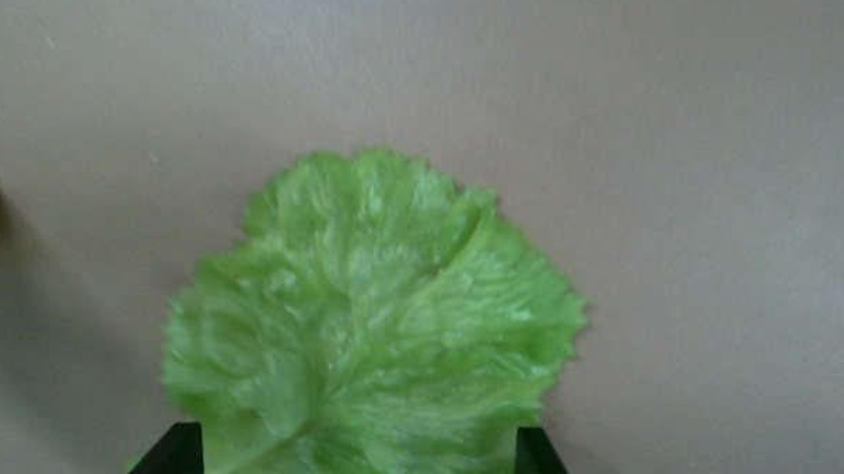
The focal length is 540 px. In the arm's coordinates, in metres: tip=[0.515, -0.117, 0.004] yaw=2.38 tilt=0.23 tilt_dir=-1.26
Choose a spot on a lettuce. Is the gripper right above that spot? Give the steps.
Lettuce: at (360, 357)
Spot straight below the gripper: (364, 438)
Gap right in the picture: about 0.000 m
Gap up in the picture: about 0.025 m
Picture right, in the arm's axes = (cos(yaw), sin(yaw)) = (cos(2.38), sin(2.38)) = (-0.724, 0.690)
Picture up, in the arm's axes = (-sin(yaw), cos(yaw)) = (-0.690, -0.724)
Move = gap right * picture right + gap up * picture up = 0.000 * (-0.724, 0.690) + 0.025 * (-0.690, -0.724) = (-0.017, -0.018) m
Goal = tip + move = (0.515, -0.117) + (-0.017, -0.018) = (0.498, -0.135) m
Distance to move = sqrt((-0.017)^2 + (-0.018)^2) = 0.025 m
Lined up (within 0.02 m)? 0.025 >= 0.02, so no
